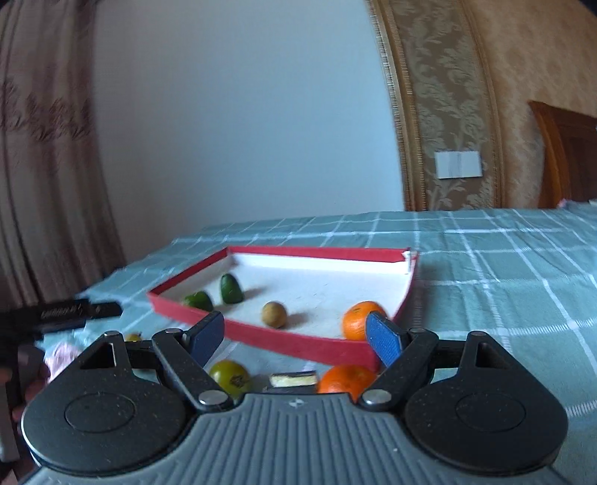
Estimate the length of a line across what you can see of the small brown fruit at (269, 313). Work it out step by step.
Real size ≈ 2.9 cm
Edge pixels: (260, 312), (287, 317)
Size in the image = √((287 - 260)² + (317 - 312)²) = 27 px
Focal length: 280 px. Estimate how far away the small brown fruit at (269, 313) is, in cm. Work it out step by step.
Distance = focal length · real size / size in the image = 280 · 2.9 / 27 = 30.1 cm
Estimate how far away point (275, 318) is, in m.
0.278
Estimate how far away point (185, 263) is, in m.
0.556
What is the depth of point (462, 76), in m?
0.690
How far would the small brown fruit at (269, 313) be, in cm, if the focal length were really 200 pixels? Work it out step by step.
Distance = focal length · real size / size in the image = 200 · 2.9 / 27 = 21.5 cm
